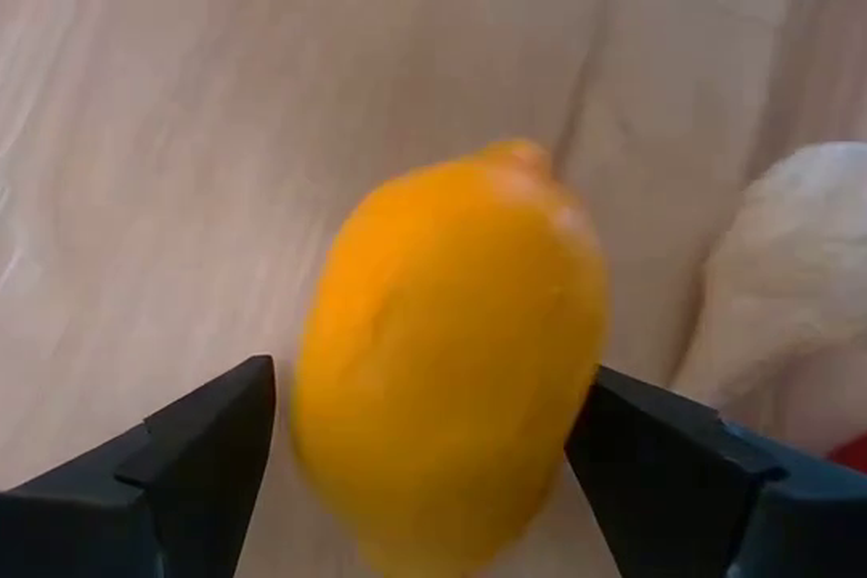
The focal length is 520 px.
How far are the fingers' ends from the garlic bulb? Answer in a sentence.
I'd put it at 7.8 cm.
